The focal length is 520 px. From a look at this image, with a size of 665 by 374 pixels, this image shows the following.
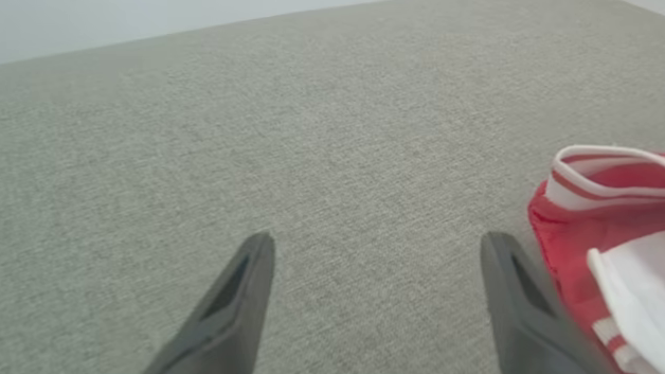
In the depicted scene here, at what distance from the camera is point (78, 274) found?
16.3cm

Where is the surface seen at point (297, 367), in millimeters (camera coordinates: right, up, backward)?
(-10, -50, -140)

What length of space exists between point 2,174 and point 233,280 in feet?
0.514

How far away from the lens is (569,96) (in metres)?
0.275

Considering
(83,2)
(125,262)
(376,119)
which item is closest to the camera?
(125,262)

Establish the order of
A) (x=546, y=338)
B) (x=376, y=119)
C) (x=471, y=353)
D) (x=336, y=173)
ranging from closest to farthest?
(x=546, y=338), (x=471, y=353), (x=336, y=173), (x=376, y=119)

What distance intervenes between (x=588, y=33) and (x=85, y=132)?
0.324m

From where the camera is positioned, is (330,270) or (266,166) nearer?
(330,270)

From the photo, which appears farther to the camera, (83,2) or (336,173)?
(83,2)

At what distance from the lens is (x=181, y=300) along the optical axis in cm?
15.6

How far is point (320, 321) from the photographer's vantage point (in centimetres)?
15.2

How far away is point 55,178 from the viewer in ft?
0.664

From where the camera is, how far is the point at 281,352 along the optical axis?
0.469 ft

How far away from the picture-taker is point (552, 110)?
0.260 m

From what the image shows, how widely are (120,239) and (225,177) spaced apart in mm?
46

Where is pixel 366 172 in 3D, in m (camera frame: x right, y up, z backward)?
(0.014, 0.006, -0.211)

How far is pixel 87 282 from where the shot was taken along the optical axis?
0.160 metres

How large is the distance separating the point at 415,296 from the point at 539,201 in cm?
6.1

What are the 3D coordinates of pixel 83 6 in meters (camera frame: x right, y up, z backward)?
(-0.220, 0.159, -0.483)

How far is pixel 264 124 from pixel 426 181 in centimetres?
8.0

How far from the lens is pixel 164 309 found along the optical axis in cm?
15.3

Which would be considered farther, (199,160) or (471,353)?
(199,160)

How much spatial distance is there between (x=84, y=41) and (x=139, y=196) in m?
0.364
